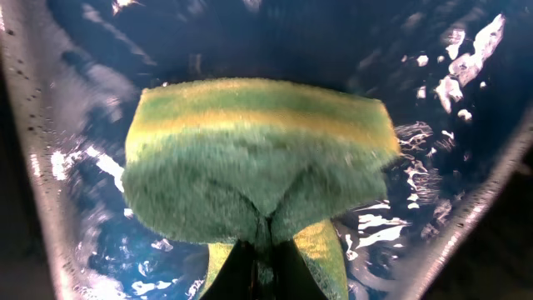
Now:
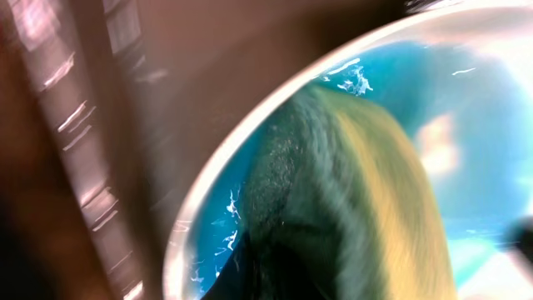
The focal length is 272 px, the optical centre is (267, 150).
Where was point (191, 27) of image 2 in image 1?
out of view
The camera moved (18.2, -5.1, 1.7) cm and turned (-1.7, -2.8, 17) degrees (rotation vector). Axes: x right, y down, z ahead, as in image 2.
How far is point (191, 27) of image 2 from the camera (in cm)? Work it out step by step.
Same point in image 1: out of view, so can't triangulate
Depth ≈ 7.3 cm
